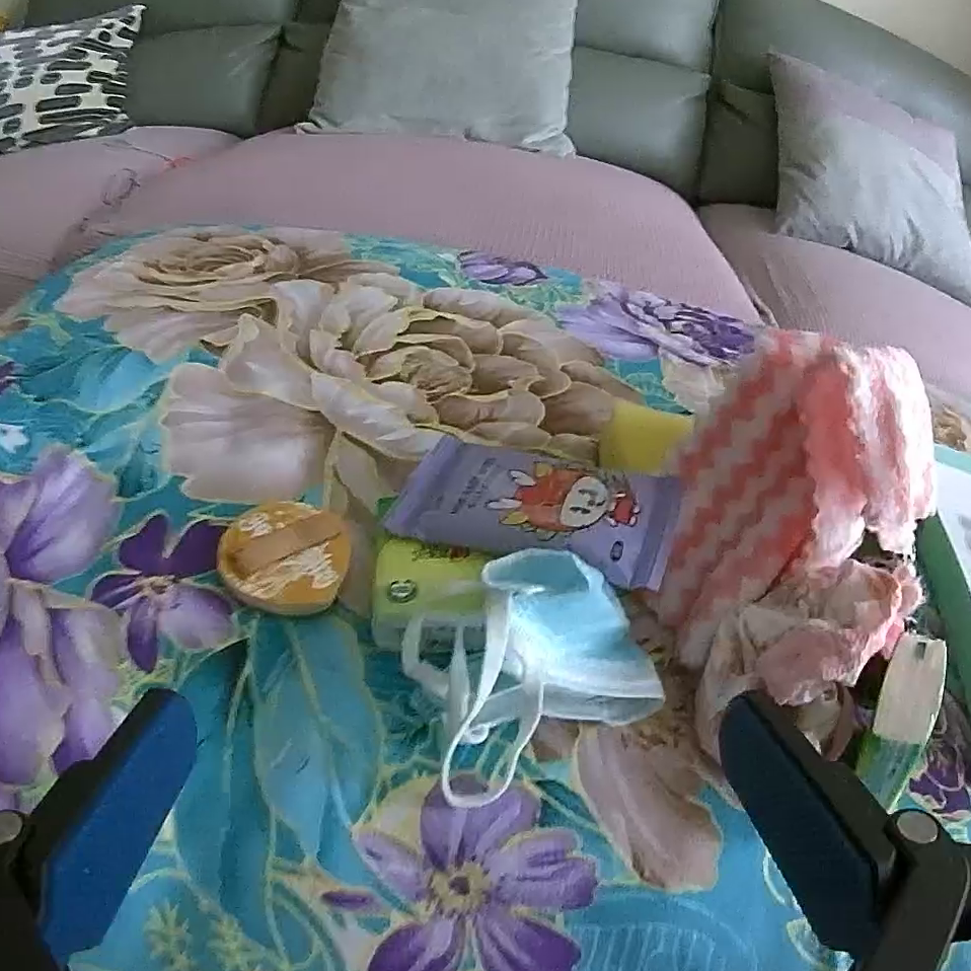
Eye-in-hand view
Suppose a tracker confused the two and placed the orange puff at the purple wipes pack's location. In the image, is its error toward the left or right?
Right.
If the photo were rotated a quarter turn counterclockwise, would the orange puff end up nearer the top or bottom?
Bottom.
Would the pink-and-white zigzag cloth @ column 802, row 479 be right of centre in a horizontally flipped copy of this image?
No.
